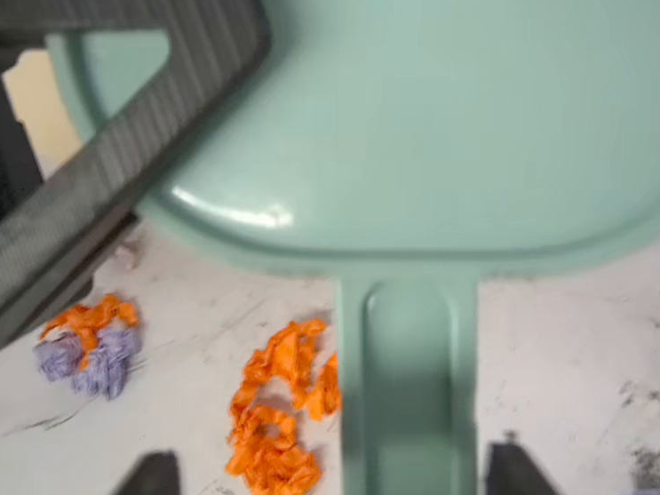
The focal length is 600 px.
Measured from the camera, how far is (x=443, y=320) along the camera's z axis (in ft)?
0.331

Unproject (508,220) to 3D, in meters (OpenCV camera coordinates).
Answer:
(0.028, -0.005, 0.096)

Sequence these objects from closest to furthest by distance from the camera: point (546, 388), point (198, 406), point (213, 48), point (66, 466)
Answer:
point (213, 48)
point (546, 388)
point (198, 406)
point (66, 466)

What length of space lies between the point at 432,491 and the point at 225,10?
80 mm

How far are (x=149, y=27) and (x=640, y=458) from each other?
0.244 m

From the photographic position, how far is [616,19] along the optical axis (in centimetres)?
8.8

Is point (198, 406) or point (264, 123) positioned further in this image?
point (198, 406)

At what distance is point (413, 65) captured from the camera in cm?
9.3

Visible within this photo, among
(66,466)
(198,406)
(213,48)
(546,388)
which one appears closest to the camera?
(213,48)

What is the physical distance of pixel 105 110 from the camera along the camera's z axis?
93 mm

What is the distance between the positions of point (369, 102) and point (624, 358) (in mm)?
215

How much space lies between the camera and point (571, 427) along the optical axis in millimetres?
266

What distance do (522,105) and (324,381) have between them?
0.813 feet

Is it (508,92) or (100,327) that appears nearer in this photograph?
(508,92)

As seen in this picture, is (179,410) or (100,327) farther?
(100,327)

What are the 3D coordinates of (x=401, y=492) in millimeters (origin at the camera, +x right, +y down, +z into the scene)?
(12, 37, 108)

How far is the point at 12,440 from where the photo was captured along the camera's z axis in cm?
45.6

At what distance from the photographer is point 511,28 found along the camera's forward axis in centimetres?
9.0

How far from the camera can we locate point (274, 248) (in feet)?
0.333

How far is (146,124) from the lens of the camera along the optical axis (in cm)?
8.8

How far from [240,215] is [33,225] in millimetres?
31

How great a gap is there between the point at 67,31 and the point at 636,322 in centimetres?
25.3

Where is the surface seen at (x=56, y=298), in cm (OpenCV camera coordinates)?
(-4.7, 0.7, 10.6)
